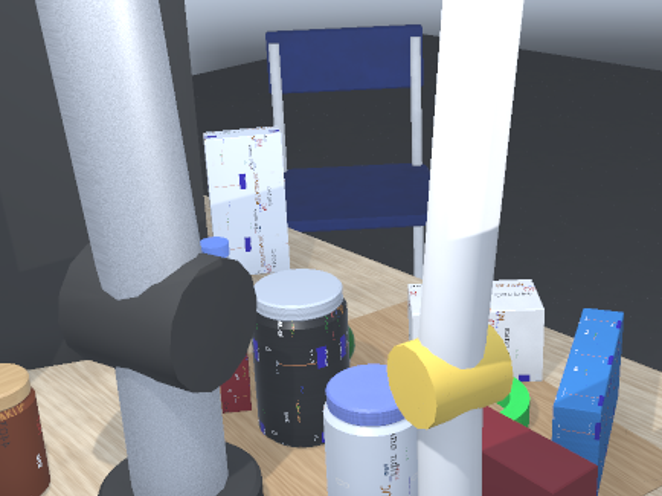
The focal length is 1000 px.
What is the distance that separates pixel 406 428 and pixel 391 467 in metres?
0.03

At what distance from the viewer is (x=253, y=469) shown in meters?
0.81

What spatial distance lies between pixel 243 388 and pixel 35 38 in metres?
0.38

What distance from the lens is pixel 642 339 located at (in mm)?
2769

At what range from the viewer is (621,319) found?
2.948ft

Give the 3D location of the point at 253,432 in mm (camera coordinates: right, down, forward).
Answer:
(-70, 168, 920)

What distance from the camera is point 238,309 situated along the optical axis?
73.4 cm

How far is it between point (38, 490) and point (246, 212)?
46.7 cm

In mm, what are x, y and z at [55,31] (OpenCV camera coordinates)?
(-168, -132, 614)

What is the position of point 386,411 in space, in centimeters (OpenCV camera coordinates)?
(4.1, 12.0, 74.3)

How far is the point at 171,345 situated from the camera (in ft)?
2.22

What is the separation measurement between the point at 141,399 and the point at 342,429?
150 mm

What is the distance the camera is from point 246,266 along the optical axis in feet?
4.07

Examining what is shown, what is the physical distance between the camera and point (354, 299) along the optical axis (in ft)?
3.83

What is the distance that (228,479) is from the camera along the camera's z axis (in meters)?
0.80

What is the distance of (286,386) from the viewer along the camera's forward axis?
865 millimetres
